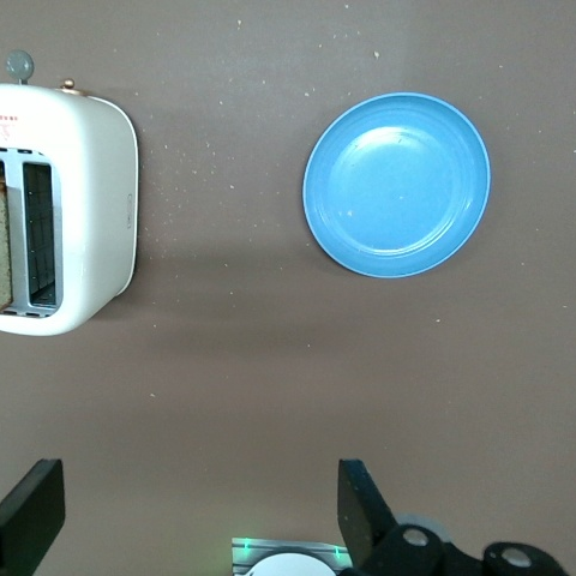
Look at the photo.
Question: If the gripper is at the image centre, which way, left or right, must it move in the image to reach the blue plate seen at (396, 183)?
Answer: right

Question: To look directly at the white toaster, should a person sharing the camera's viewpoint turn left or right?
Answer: left

